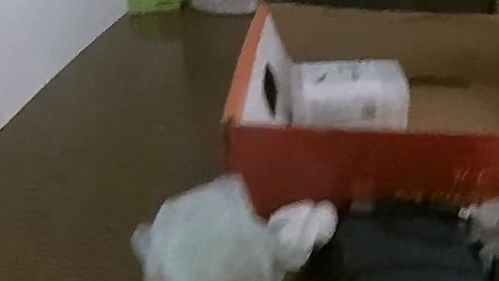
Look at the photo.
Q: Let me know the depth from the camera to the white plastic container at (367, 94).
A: approx. 37.7 centimetres
